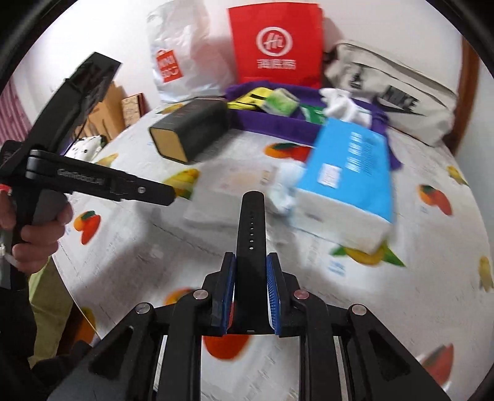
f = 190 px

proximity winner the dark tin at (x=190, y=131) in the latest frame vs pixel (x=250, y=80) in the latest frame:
The dark tin at (x=190, y=131) in the latest frame
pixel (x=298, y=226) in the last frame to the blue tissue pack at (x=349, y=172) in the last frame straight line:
7.1 centimetres
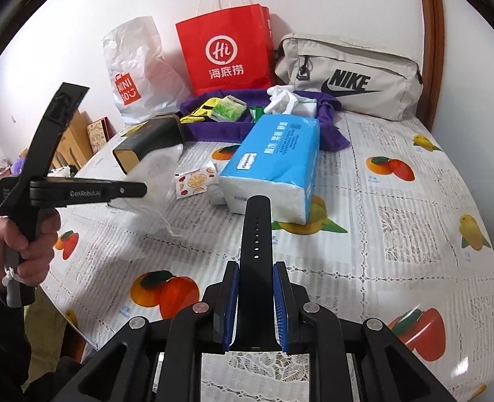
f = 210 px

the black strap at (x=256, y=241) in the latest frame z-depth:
13.4 centimetres
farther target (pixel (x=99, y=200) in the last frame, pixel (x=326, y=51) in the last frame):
Pixel (x=326, y=51) in the last frame
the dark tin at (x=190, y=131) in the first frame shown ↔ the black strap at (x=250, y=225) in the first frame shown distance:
18.6 centimetres
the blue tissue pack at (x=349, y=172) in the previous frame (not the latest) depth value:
15.0 centimetres
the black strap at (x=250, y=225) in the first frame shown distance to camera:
14.0 centimetres
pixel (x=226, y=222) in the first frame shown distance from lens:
19.9 centimetres
